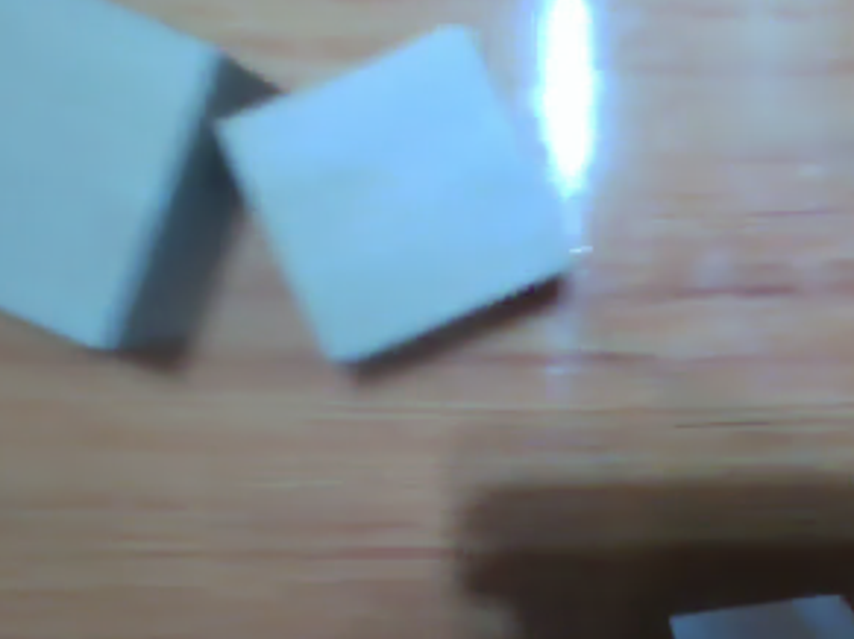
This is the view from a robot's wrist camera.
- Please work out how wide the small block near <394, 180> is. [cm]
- Roughly 4.9 centimetres.
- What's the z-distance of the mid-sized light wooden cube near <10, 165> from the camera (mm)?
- 235 millimetres or so.
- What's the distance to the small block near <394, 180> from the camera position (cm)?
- I'd estimate 24.6 centimetres.
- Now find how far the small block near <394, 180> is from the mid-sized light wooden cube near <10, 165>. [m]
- I get 0.067 metres.
